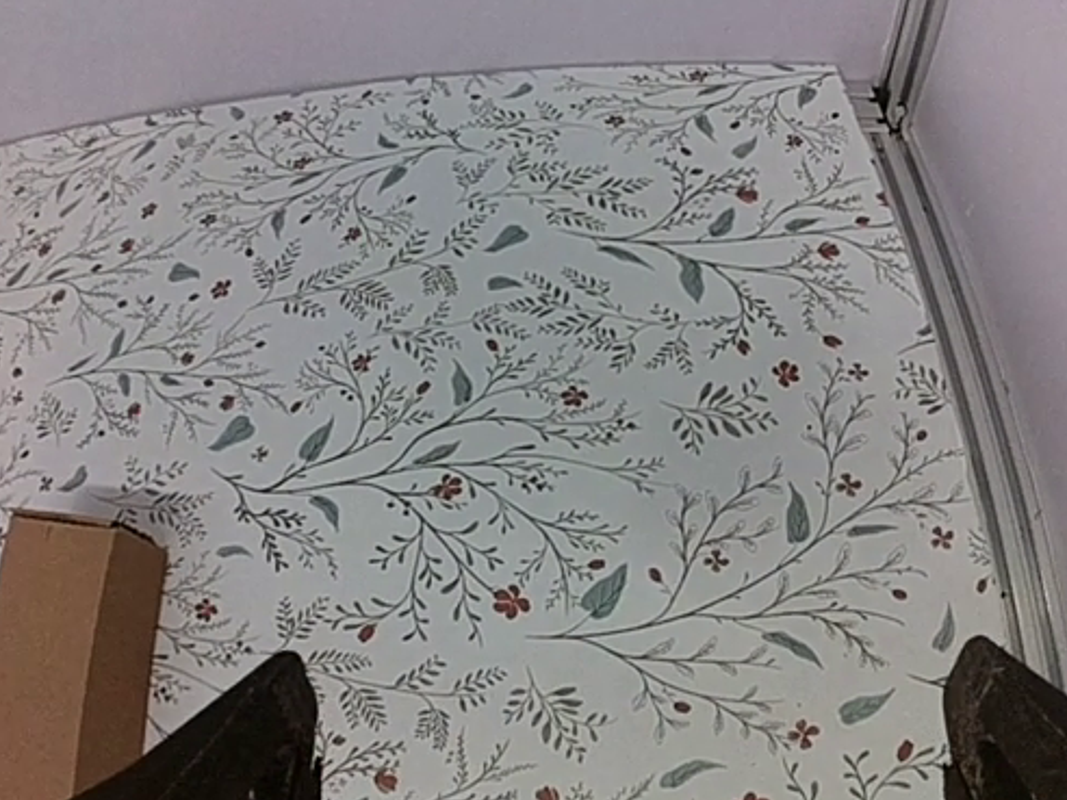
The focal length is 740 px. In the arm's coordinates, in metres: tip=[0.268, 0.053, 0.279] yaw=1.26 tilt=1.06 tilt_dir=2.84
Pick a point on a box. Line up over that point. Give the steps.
Box: pixel (57, 723)
Where the gripper would land: (641, 756)
Gap right in the picture ~ -0.297 m
Gap up in the picture ~ -0.024 m (measured parallel to the ground, though from here the point appears above the landing spot)
Picture right, in the arm's axes = (cos(yaw), sin(yaw)) = (cos(1.26), sin(1.26)) = (0.306, 0.952)
Picture up, in the arm's axes = (-sin(yaw), cos(yaw)) = (-0.952, 0.306)
Move = gap right * picture right + gap up * picture up = -0.297 * (0.306, 0.952) + (-0.024) * (-0.952, 0.306) = (-0.068, -0.290) m
New position = tip + move = (0.268, 0.053) + (-0.068, -0.290) = (0.200, -0.237) m
Distance to move = sqrt((-0.068)**2 + (-0.290)**2) = 0.298 m
Lined up to begin with (within 0.02 m)? 0.298 >= 0.02, so no
